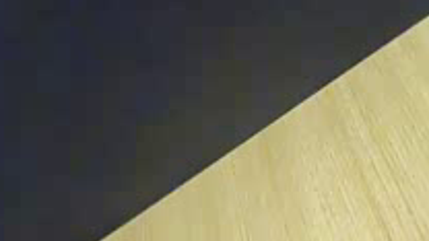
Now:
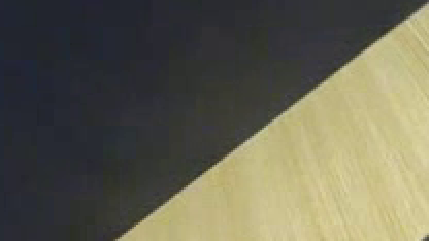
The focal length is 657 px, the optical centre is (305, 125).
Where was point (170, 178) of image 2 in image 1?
[208, 147]
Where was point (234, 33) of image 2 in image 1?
out of view
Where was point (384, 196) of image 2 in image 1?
out of view
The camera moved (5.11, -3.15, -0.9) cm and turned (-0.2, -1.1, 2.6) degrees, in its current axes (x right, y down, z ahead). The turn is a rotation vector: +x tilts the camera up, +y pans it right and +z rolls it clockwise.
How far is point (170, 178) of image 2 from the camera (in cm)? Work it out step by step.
In image 1: (208, 147)
Lens distortion: too large to triangulate
Depth by eye: about 61.2 cm
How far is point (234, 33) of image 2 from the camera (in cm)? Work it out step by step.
In image 1: out of view, so can't triangulate
Depth by eye: about 51.3 cm
